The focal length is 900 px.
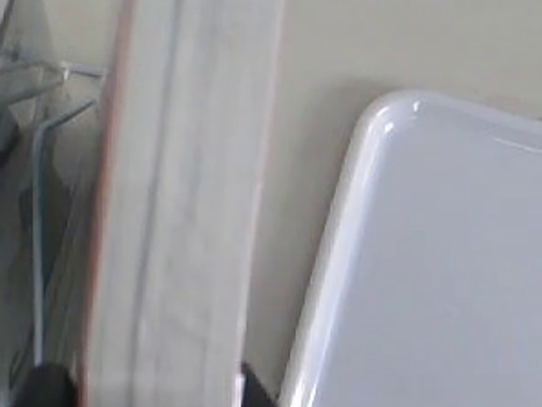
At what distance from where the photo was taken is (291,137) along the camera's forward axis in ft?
1.562

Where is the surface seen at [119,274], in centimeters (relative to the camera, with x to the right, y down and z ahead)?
(-1.5, 0.7, 8.8)

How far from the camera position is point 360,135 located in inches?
18.52

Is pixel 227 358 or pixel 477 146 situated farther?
pixel 477 146

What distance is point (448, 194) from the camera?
1.555ft

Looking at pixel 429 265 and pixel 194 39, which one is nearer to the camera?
pixel 194 39

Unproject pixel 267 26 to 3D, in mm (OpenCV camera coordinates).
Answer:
(0, -18, 91)

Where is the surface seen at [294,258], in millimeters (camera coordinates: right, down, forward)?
(12, 28, 459)

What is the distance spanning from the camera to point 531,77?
499mm

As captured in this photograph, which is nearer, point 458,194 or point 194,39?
point 194,39

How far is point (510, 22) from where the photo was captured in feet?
1.663

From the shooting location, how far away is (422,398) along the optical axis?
0.446m

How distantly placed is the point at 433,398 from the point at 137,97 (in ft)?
1.257

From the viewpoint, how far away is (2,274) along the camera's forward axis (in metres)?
0.314

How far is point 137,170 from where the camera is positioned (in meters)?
0.088

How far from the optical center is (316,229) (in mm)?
464

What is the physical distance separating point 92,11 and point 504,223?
0.241m

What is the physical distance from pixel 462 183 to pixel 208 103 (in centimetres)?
40.0

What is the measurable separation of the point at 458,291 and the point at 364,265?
4.7 cm

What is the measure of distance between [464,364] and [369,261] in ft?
0.213

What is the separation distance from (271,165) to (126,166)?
383mm
